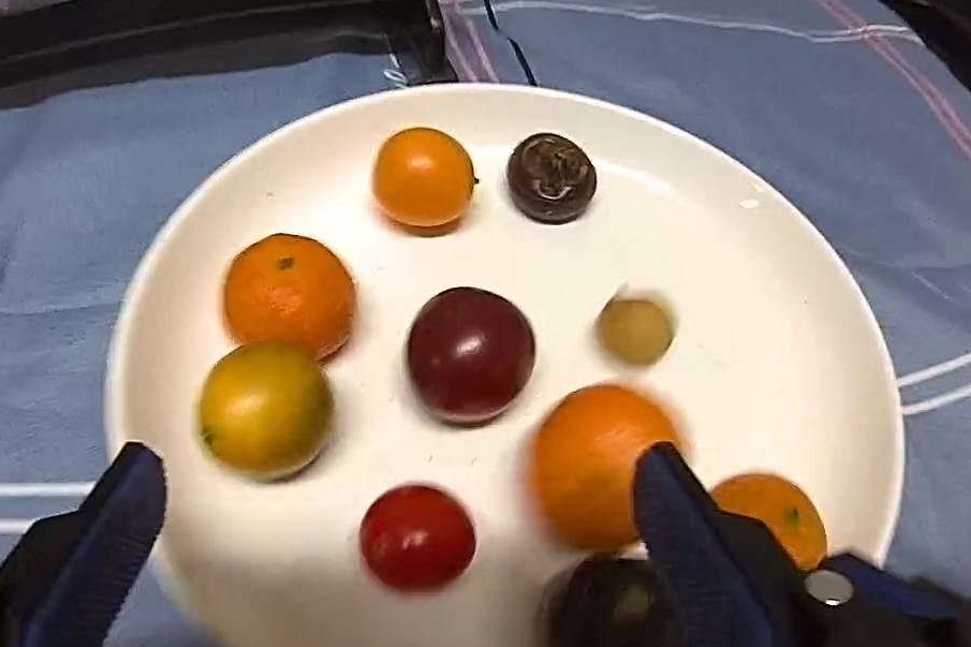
Input: Could a parallel gripper set to 5 centimeters close around the orange tomato located at (425, 175)? Answer yes or no.
Output: Yes.
Input: Could a parallel gripper set to 2 centimeters close around the yellow-green fruit located at (264, 417)? Answer yes or no.
Output: No.
Input: Could a parallel gripper set to 1.6 centimeters close around the small red tomato located at (418, 539)? Answer yes or no.
Output: No.
